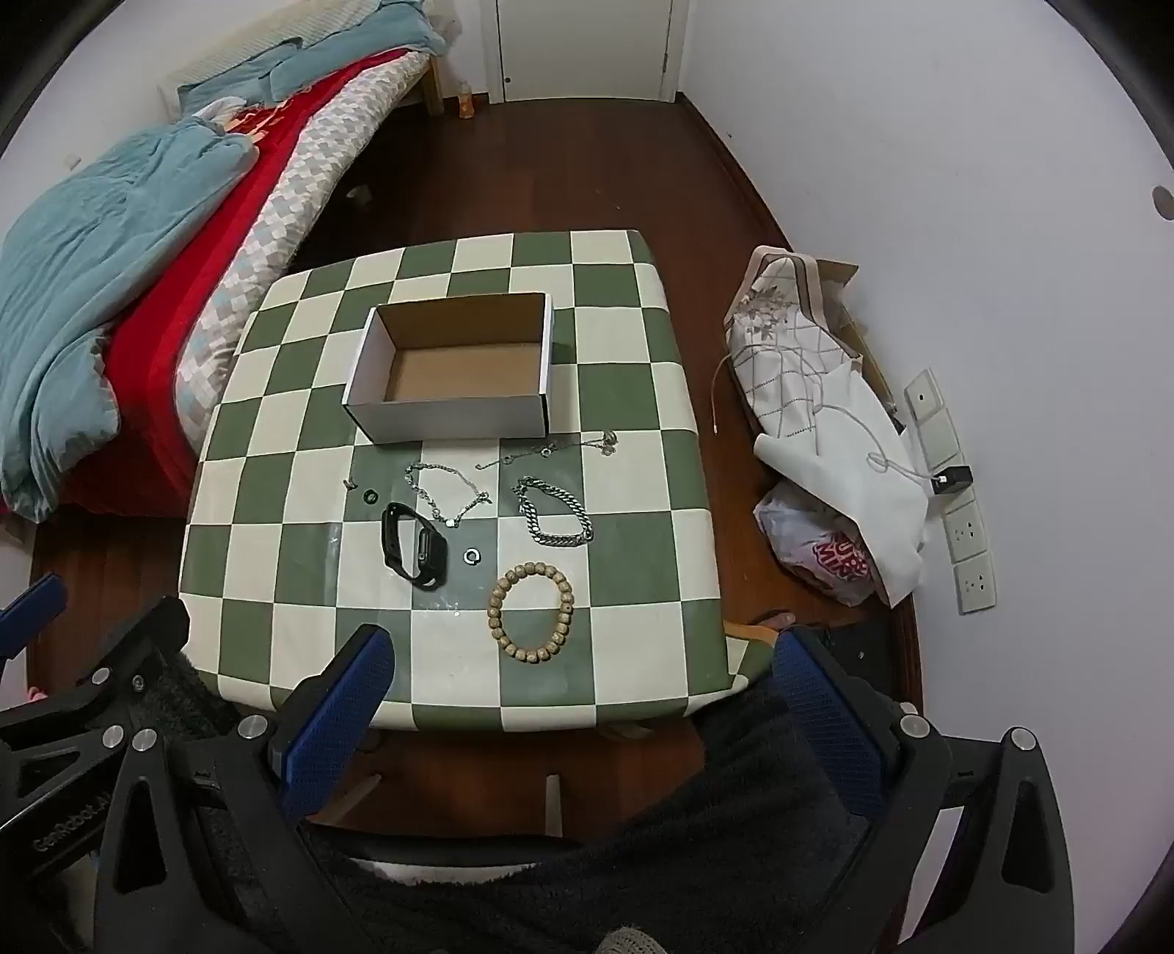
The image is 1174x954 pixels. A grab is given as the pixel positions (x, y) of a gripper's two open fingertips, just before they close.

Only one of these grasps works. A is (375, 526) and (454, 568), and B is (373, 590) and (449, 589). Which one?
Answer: A

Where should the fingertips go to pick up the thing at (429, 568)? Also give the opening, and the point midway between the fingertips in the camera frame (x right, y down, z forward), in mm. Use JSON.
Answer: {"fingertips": [[375, 547], [456, 539]], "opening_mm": 76, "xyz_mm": [-147, 39, 375]}

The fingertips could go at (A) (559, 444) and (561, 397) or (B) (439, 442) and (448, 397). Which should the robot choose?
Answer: B

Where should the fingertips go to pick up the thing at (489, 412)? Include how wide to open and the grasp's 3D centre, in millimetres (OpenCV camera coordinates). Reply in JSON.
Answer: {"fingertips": [[386, 447], [431, 395]], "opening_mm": 64, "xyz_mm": [-158, -71, 384]}

